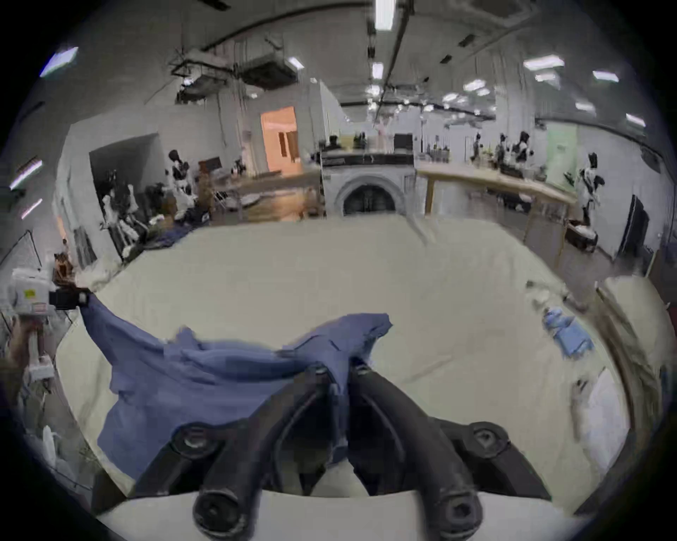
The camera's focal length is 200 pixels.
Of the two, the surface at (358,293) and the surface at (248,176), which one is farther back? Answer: The surface at (248,176).
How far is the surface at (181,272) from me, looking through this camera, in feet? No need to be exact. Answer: Estimated at 2 ft.
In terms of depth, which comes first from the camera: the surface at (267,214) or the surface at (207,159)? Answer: The surface at (267,214), by the look of it.
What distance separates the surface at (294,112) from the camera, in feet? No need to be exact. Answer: I'd say 15 ft.
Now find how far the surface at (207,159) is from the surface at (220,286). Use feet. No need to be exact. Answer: ~19 ft
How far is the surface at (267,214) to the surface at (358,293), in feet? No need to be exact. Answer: About 5 ft apart.
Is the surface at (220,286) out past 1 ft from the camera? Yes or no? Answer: yes
